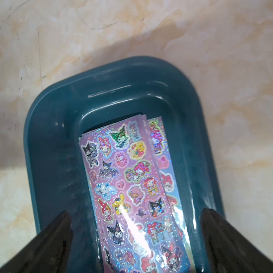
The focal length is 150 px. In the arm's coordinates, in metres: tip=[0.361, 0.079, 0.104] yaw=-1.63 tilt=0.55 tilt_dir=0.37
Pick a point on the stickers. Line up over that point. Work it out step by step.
Stickers: pixel (132, 184)
Going straight down, the gripper lands at: (155, 181)
Gap right in the picture ~ -0.027 m
Gap up in the picture ~ -0.005 m
Picture right, in the arm's axes = (cos(yaw), sin(yaw)) = (cos(-1.63), sin(-1.63)) = (-0.059, -0.998)
Picture up, in the arm's axes = (-sin(yaw), cos(yaw)) = (0.998, -0.059)
Move = gap right * picture right + gap up * picture up = -0.027 * (-0.059, -0.998) + (-0.005) * (0.998, -0.059) = (-0.003, 0.027) m
Goal = tip + move = (0.361, 0.079) + (-0.003, 0.027) = (0.358, 0.106) m
Length of the move = sqrt((-0.003)**2 + 0.027**2) = 0.027 m
Lined up before moving (within 0.02 m)? 0.027 >= 0.02, so no
